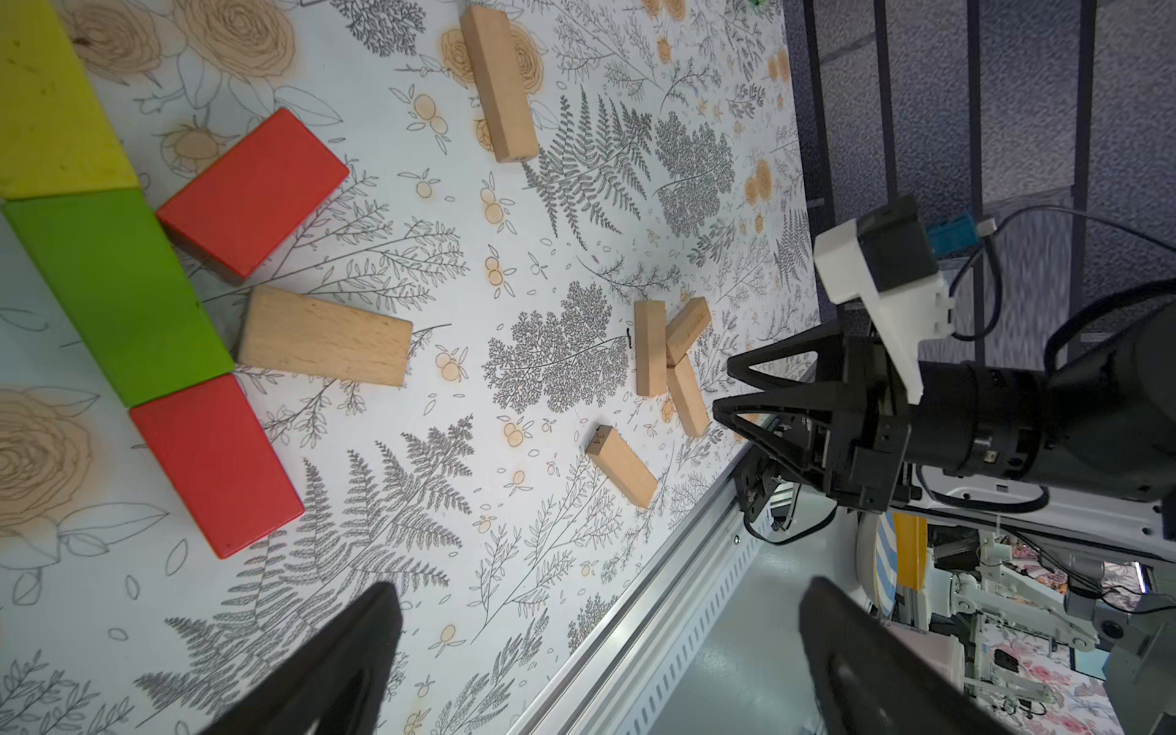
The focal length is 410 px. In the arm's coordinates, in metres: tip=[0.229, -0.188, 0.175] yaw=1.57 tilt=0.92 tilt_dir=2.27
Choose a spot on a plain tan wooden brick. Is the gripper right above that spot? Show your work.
Plain tan wooden brick: pixel (304, 335)
Going straight down, the gripper lands at: (371, 488)
Gap right in the picture ≈ -0.036 m
Gap up in the picture ≈ 0.066 m
Picture right, in the arm's axes = (cos(yaw), sin(yaw)) = (cos(1.57), sin(1.57)) = (0.001, 1.000)
Picture up, in the arm's axes = (-sin(yaw), cos(yaw)) = (-1.000, 0.001)
Move = gap right × picture right + gap up × picture up = -0.036 × (0.001, 1.000) + 0.066 × (-1.000, 0.001) = (-0.066, -0.036) m
New position = tip + move = (0.229, -0.188) + (-0.066, -0.036) = (0.163, -0.224) m
Length of the move = √((-0.066)² + (-0.036)²) = 0.075 m
Lined up (within 0.02 m)? 0.075 ≥ 0.02, so no
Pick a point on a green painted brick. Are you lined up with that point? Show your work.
Green painted brick: pixel (157, 348)
Going straight down, the gripper lands at: (371, 488)
Gap right in the picture ≈ -0.076 m
Gap up in the picture ≈ 0.059 m
Picture right, in the arm's axes = (cos(yaw), sin(yaw)) = (cos(1.57), sin(1.57)) = (0.001, 1.000)
Picture up, in the arm's axes = (-sin(yaw), cos(yaw)) = (-1.000, 0.001)
Move = gap right × picture right + gap up × picture up = -0.076 × (0.001, 1.000) + 0.059 × (-1.000, 0.001) = (-0.059, -0.076) m
New position = tip + move = (0.229, -0.188) + (-0.059, -0.076) = (0.170, -0.264) m
Length of the move = √((-0.059)² + (-0.076)²) = 0.096 m
Lined up (within 0.02 m)? 0.096 ≥ 0.02, so no
